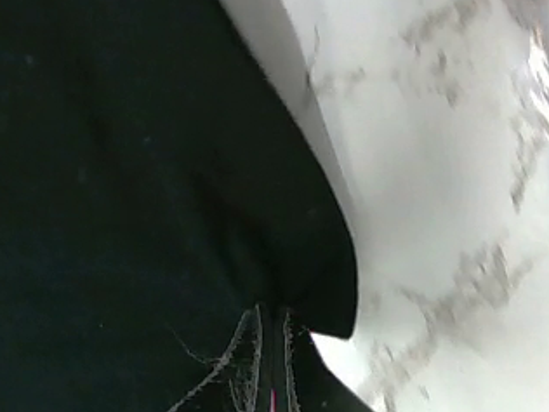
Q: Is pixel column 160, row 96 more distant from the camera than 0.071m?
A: Yes.
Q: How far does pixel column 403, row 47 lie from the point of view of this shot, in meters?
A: 0.131m.
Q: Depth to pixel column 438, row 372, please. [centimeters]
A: 15.1cm.
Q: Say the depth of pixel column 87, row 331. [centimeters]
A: 16.1cm.
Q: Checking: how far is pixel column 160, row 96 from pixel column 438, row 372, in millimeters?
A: 86mm.
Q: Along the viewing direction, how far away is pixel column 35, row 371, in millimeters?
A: 166mm.
